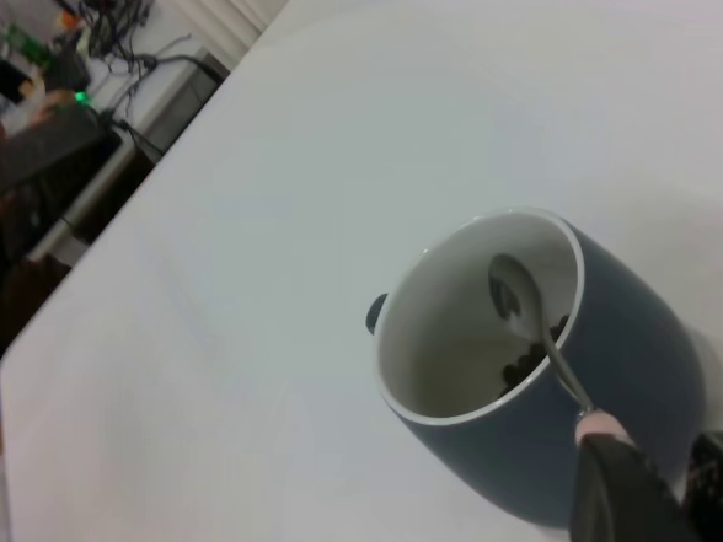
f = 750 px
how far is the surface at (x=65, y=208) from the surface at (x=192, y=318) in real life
The distance is about 28.7 inches.

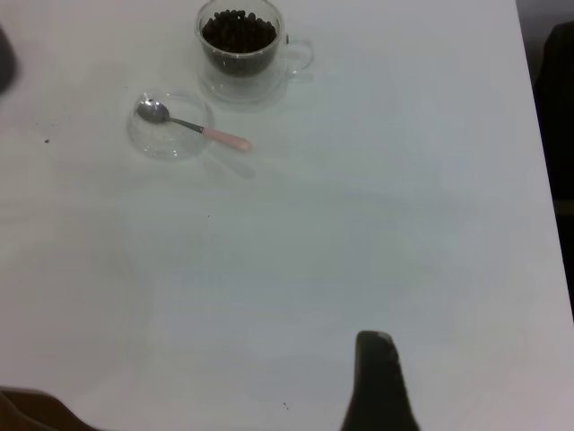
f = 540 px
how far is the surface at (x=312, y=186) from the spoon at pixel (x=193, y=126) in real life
The distance is about 5.6 inches.

